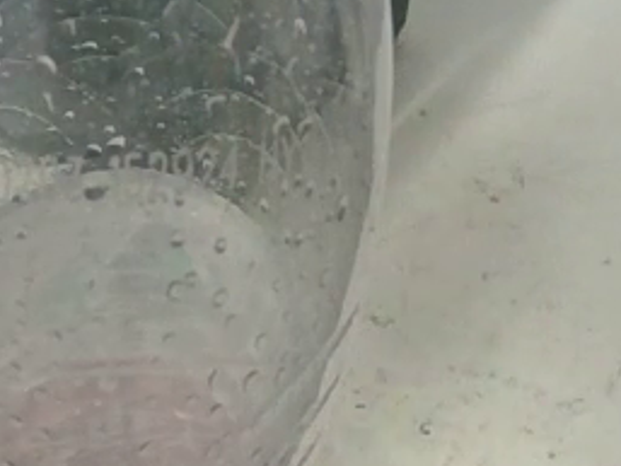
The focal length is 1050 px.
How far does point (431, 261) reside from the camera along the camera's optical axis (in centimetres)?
55.3

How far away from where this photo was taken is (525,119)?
0.621 metres

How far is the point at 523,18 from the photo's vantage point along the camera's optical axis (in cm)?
68.1

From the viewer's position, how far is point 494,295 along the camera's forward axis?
21.22 inches

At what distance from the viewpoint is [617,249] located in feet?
1.833

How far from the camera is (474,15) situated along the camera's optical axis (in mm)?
682

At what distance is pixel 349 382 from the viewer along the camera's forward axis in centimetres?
50.3

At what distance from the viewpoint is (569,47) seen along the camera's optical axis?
66.3 centimetres

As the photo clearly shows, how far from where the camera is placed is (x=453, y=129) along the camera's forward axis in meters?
0.618

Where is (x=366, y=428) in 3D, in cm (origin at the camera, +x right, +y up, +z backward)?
(2.4, -9.1, -48.7)
